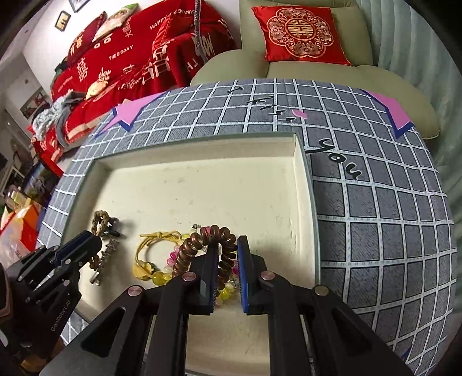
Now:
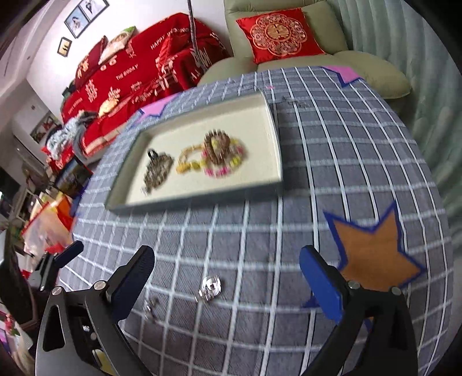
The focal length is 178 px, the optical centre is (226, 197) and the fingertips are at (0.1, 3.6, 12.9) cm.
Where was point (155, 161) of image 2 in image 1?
[105, 235]
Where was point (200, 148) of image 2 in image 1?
[171, 240]
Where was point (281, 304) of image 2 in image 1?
out of view
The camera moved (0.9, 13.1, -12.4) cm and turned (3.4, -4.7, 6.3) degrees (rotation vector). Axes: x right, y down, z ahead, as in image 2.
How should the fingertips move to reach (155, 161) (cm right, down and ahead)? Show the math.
Same point in image 1: (105, 235)
Lens distortion: too large to triangulate
Depth by eye ~ 29.8 cm
Right of the camera ~ -12.8 cm
Down from the camera ~ -6.5 cm
From the fingertips = (right, down, depth) - fingertips = (-12.8, -6.5, 29.8) - (0.1, 3.6, 12.9) = (-12.9, -10.1, 16.9) cm
Would the fingertips close on that exact spot? no
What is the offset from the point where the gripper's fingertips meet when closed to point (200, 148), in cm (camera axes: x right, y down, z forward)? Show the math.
Same point in image 1: (171, 240)
Lens distortion: small
Without the rotation = (171, 240) rotated by (-3.4, 4.7, -6.3) degrees = (191, 255)
Parallax in y = 255 - 148 = 107 px
Pixels from centre = 255 - 197 = 58 px
Depth = (focal length * move down - pixels from centre * move ahead) / parallax = (178 * 13.1 - 58 * (-12.4)) / 107 = (2331.8 - (-719.2)) / 107 = 3051 / 107 = 28.5 cm
Right of the camera ~ -4.2 cm
Down from the camera ~ -8.1 cm
From the fingertips = (right, down, depth) - fingertips = (-4.2, -8.1, 28.5) - (0.1, 3.6, 12.9) = (-4.3, -11.7, 15.6) cm
Would the fingertips close on that exact spot? no
